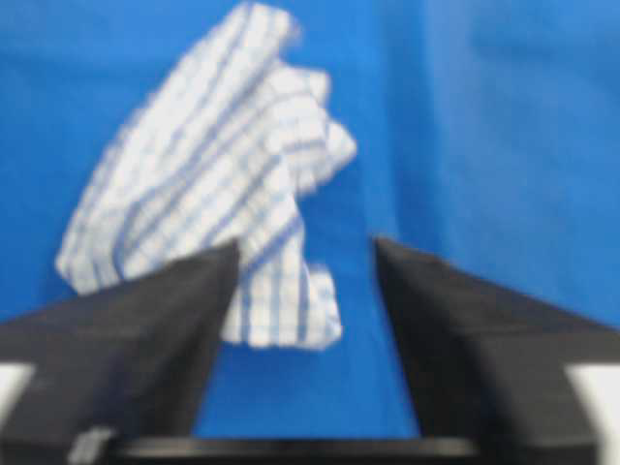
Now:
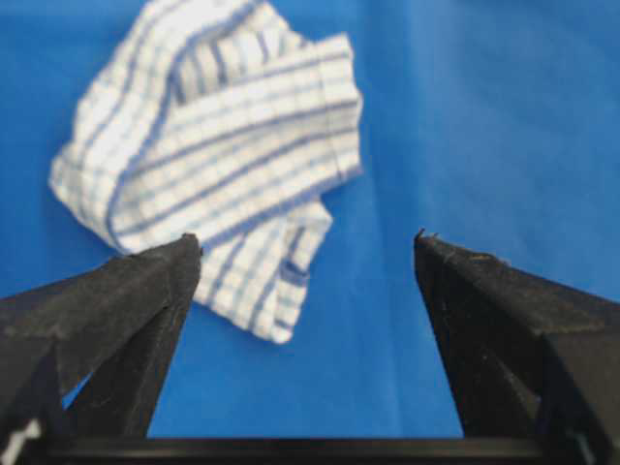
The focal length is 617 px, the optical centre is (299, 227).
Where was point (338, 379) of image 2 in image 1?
[365, 414]
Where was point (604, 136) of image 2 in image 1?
out of view
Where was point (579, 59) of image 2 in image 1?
[602, 101]
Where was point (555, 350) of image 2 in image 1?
on the gripper
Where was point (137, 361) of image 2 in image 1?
on the gripper
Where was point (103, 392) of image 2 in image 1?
on the gripper
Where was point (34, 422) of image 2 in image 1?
on the gripper
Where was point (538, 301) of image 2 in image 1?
on the gripper
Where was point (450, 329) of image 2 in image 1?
on the gripper
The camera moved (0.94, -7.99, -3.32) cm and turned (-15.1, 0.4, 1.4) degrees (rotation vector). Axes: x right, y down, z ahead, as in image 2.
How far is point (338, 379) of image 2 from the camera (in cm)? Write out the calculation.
Match in image 1: (365, 414)
Lens distortion: small
Without the rotation = (365, 414) rotated by (15.1, -0.4, -1.4) degrees = (360, 244)
Shift in y = 244 − 379 = -135 px
Pixels from centre = 244 − 227 = 17 px
Depth = (focal length × move down − pixels from centre × move ahead) / shift = (617 × (-7.99) − 17 × (-3.32)) / (-135) = (-4929.83 − (-56.44)) / (-135) = -4873.39 / (-135) = 36.1 cm
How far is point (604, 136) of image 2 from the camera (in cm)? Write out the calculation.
Match in image 1: out of view, so can't triangulate
Depth by eye ≈ 39.2 cm
